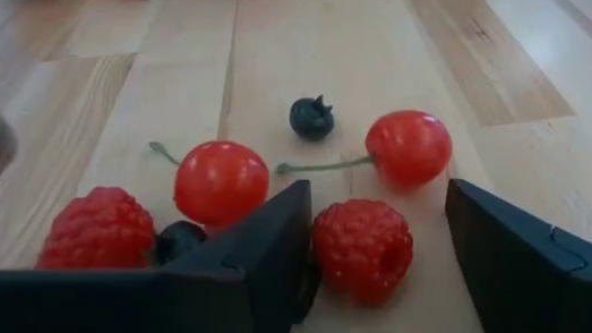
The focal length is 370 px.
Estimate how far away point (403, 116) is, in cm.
10.9
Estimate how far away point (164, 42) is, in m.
0.18
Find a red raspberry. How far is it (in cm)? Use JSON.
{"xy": [361, 235], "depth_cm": 8.6}
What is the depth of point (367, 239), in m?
0.09
